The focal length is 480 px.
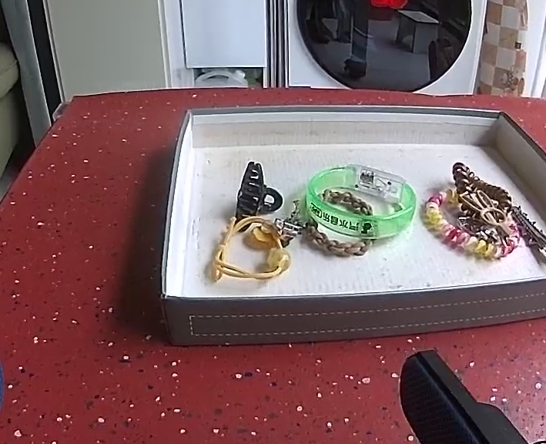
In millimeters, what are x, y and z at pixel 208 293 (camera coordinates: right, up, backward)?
(-36, -40, -265)

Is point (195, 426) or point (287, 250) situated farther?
point (287, 250)

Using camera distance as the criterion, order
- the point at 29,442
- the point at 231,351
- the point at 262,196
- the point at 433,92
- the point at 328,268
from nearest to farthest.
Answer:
the point at 29,442, the point at 231,351, the point at 328,268, the point at 262,196, the point at 433,92

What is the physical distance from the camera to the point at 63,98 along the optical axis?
1.010 metres

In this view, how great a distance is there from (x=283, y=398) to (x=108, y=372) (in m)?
0.089

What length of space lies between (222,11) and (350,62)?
378mm

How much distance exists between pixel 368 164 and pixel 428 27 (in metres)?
1.025

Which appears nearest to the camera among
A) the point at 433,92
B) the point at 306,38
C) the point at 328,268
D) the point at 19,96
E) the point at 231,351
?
the point at 231,351

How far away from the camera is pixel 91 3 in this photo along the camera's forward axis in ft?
2.864

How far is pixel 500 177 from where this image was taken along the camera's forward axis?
0.372 m

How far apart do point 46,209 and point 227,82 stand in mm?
1067

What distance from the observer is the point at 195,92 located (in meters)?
0.499

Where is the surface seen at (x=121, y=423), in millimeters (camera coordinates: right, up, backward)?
(-68, -95, -200)

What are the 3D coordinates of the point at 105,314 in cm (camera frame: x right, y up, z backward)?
(-9.3, -5.3, -25.4)

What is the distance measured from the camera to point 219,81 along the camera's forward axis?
1324mm

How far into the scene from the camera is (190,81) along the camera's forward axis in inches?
51.58

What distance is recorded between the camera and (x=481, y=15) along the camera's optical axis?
46.62 inches

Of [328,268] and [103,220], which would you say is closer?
[328,268]

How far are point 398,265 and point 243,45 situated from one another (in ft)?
3.667

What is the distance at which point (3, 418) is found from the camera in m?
0.194

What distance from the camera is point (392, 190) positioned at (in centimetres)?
33.2

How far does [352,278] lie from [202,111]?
0.192 m

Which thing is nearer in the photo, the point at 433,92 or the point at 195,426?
the point at 195,426
